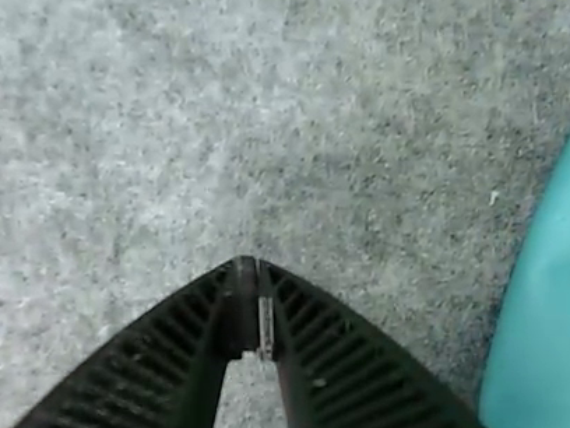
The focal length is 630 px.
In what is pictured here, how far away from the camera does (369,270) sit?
0.493ft

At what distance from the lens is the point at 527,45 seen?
148mm

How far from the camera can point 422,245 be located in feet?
0.496

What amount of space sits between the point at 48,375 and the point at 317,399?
3.03 inches

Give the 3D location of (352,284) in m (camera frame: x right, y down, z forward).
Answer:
(0.016, 0.016, 0.150)

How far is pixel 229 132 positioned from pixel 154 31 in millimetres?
27

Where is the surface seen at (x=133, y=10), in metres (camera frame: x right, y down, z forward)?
(-0.032, -0.044, 0.134)

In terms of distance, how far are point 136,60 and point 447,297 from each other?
0.091m

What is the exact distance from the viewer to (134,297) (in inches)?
5.64

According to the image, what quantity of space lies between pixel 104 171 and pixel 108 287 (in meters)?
0.026

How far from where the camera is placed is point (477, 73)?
0.147 meters

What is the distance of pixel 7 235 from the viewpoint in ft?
0.451

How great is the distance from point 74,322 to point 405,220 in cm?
7.8

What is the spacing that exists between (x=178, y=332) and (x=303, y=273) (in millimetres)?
47

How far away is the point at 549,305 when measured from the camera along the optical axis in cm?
14.8

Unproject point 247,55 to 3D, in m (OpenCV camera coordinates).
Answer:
(-0.008, -0.035, 0.139)

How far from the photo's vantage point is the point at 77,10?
132 mm

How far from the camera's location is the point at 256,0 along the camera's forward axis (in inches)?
5.40
